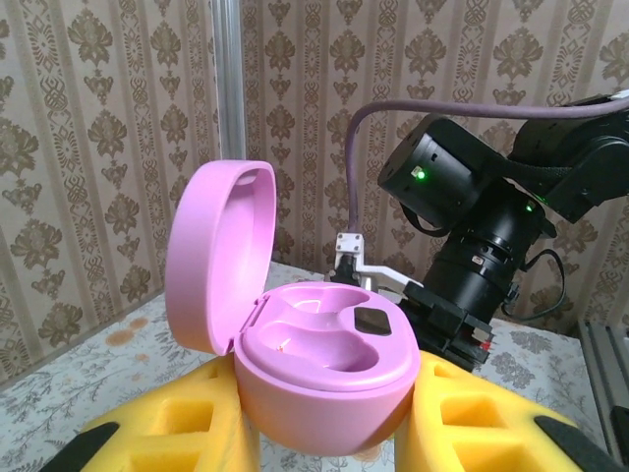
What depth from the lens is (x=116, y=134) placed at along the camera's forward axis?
2.015 ft

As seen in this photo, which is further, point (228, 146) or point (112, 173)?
point (228, 146)

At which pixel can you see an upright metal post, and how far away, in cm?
(226, 88), 80.1 cm

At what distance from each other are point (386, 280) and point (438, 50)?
50.3cm

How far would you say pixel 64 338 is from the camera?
600mm

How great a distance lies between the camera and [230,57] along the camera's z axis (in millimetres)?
774

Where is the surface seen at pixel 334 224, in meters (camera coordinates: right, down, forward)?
(0.036, -0.026, 0.829)

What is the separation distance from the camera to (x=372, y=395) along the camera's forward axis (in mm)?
65

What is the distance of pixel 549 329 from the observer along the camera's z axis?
0.70 metres

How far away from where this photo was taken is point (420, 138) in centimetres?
26.6

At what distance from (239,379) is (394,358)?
0.03 m

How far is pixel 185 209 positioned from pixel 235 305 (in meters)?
0.04

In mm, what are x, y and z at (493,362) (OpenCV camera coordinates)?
(263, 188, 568)

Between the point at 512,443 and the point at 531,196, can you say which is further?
the point at 531,196

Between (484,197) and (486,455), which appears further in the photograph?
(484,197)

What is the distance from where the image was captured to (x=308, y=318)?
0.09m

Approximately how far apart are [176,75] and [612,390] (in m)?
0.86

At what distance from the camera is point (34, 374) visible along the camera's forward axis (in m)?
0.52
